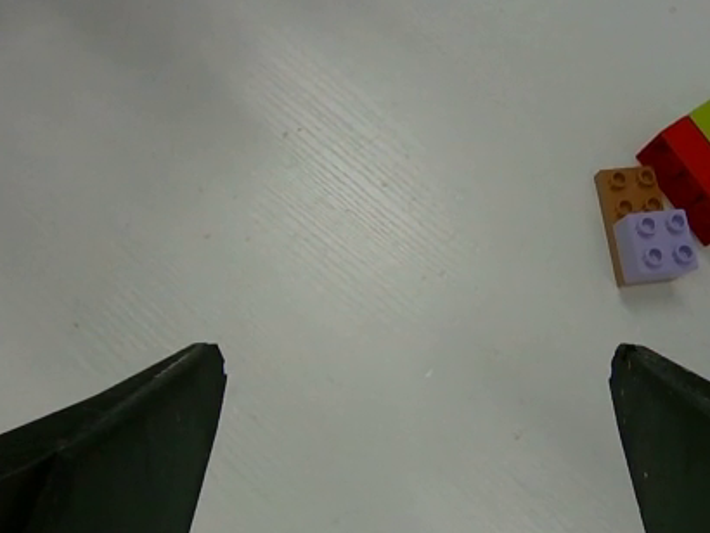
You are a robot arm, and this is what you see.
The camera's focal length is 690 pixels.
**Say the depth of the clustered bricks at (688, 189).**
approximately 13.4 inches

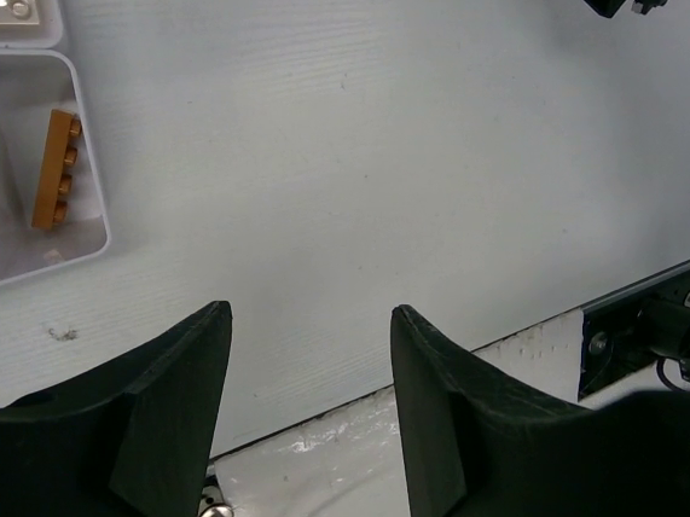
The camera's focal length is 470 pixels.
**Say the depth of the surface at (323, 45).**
approximately 12.5 inches

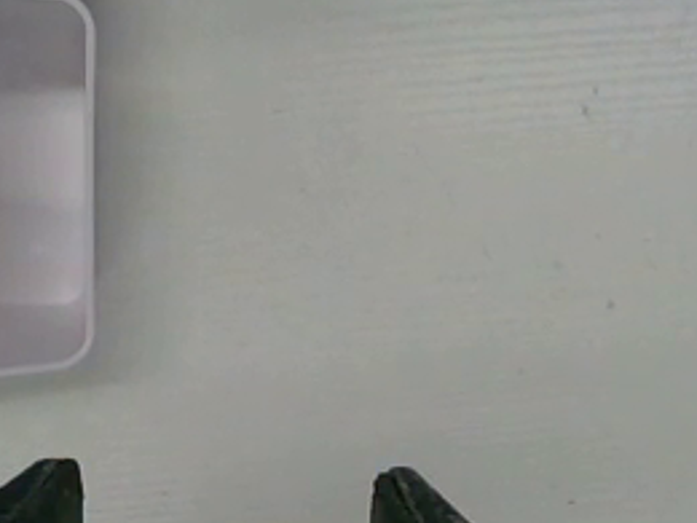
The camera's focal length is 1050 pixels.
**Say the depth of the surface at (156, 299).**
approximately 13.5 inches

